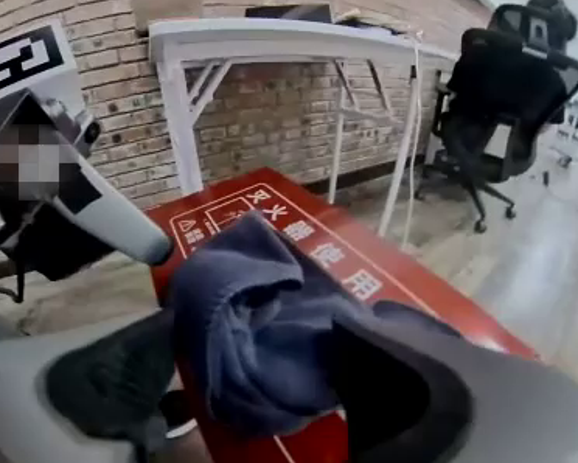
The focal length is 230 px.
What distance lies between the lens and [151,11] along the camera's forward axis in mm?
390

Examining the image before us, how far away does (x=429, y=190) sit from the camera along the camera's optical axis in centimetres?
144.7

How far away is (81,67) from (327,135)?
45.03 inches

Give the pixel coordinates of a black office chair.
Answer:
(505, 81)

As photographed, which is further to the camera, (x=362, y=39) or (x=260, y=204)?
(x=362, y=39)

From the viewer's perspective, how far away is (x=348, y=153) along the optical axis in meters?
1.34

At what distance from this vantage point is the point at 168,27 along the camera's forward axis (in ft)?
0.66

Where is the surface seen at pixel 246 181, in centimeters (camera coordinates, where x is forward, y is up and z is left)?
(30.6, 6.8, 5.7)

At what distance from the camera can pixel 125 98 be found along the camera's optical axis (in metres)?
0.63

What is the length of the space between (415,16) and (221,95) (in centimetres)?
133.3

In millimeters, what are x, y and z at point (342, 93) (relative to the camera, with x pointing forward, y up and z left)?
(926, 593, -252)

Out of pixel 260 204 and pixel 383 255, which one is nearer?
pixel 383 255

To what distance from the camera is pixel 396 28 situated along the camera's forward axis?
0.56 m

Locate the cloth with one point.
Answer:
(257,330)

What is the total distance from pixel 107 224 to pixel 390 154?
1733 mm

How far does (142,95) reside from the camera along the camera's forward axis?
0.65m

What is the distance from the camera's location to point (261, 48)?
1.198 feet

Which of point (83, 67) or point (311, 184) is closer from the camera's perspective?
point (83, 67)

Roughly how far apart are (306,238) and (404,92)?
158.7 cm
